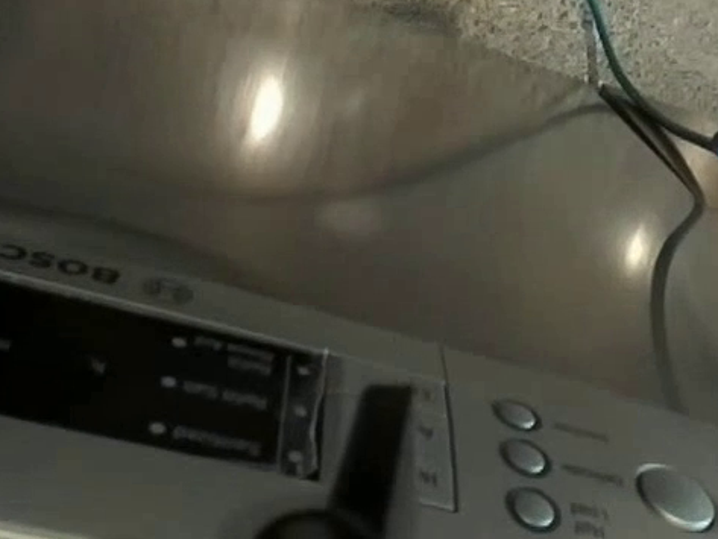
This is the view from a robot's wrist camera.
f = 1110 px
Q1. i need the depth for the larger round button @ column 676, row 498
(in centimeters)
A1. 26.1 cm

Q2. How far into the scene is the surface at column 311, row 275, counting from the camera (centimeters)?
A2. 36.2 cm

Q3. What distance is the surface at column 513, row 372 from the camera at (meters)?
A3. 0.289 m

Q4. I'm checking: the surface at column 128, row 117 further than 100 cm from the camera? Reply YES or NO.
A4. NO

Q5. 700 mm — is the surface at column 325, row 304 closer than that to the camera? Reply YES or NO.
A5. YES

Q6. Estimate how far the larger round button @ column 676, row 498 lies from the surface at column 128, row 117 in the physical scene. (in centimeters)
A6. 28.0 cm

